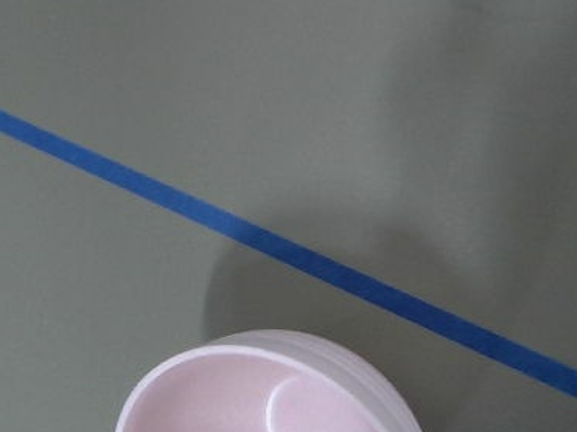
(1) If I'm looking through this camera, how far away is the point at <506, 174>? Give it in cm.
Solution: about 24.7 cm
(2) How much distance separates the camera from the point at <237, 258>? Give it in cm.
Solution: about 30.6 cm
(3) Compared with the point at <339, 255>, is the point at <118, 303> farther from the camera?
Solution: yes
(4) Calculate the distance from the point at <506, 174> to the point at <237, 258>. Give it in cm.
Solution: about 11.9 cm
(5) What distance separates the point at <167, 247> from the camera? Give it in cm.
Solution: about 32.1 cm
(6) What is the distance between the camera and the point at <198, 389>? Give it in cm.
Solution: about 28.2 cm
